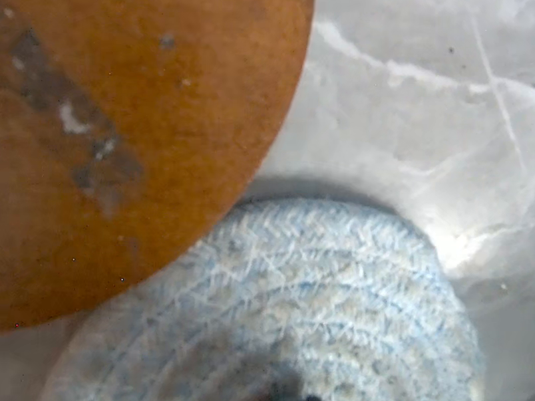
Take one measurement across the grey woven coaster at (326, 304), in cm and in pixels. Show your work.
Real size ≈ 9.8 cm
Edge pixels: (43, 388), (482, 383)
Size in pixels = √((482 - 43)² + (388 - 383)²) = 439 px
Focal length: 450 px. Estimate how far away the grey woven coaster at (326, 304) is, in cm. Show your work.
Depth = focal length · real size / size in pixels = 450 · 9.8 / 439 = 10.0 cm
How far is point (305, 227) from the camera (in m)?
0.090
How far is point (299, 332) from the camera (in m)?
0.093
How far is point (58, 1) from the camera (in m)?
0.066
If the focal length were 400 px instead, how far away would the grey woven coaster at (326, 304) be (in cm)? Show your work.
Depth = focal length · real size / size in pixels = 400 · 9.8 / 439 = 8.9 cm
